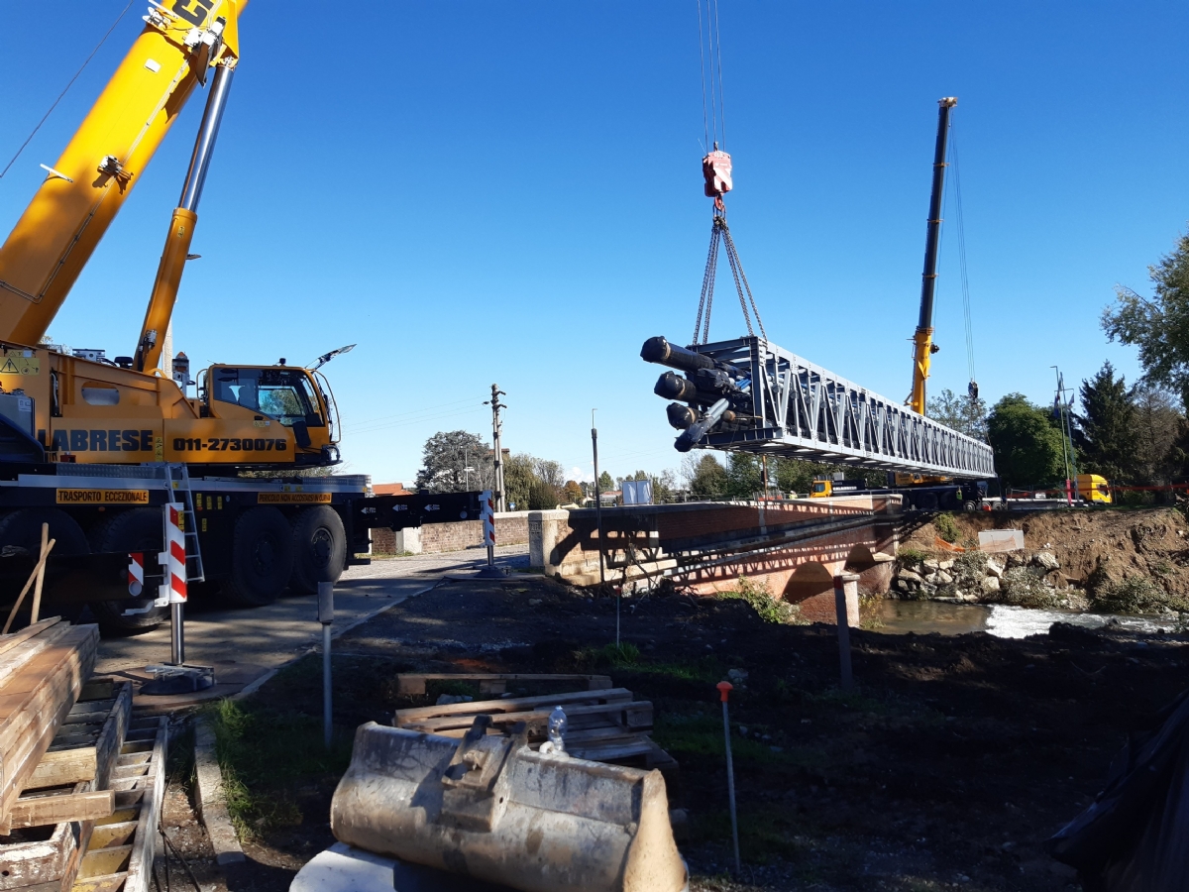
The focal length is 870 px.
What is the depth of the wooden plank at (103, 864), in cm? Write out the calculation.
Edges: (75, 884), (132, 845)
Real size: about 32.4 cm
Size in the image = sqrt((132 - 75)^2 + (884 - 845)^2) = 69 px
Depth = focal length * real size / size in the image = 870 * 32.4 / 69 = 408.5 cm
